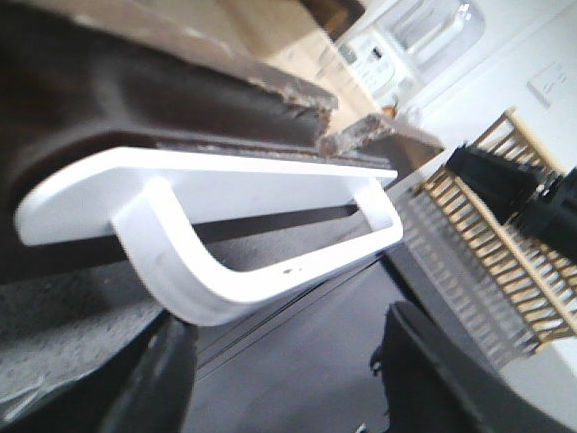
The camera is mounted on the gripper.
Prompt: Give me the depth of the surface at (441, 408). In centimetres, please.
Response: Maybe 8.4 cm.

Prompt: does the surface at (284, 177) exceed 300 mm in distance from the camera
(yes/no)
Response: no

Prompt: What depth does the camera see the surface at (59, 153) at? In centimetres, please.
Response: It's about 7.8 cm away.

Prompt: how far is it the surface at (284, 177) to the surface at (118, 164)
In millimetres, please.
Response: Around 57 mm.

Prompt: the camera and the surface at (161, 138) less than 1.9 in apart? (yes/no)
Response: no

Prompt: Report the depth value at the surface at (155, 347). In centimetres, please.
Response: 8.8 cm, roughly.

